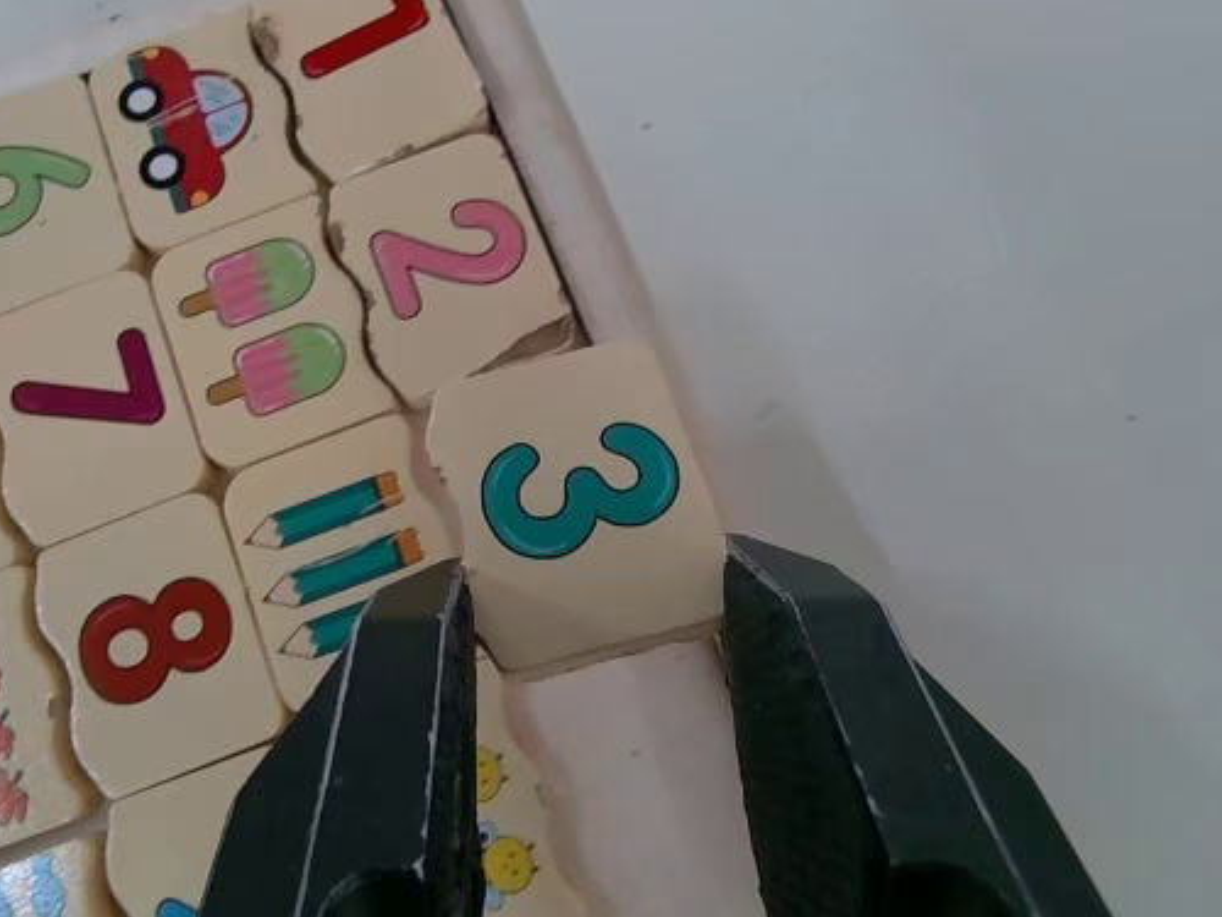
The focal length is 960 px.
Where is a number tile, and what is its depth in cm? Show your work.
Position in the image: (441, 238)
Edges: (371, 298), (538, 231)
Apparent size = √((538 − 371)² + (298 − 231)²) = 180 px
Actual size ≈ 2.5 cm
Depth = focal length × actual size / apparent size = 960 × 2.5 / 180 = 13.3 cm
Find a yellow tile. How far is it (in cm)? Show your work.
Position in the image: (191, 111)
Edges: (113, 161), (284, 100)
Apparent size = √((284 − 113)² + (161 − 100)²) = 182 px
Actual size ≈ 2.7 cm
Depth = focal length × actual size / apparent size = 960 × 2.7 / 182 = 14.2 cm
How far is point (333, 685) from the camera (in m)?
0.075
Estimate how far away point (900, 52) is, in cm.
13.6
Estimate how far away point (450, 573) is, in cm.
9.6
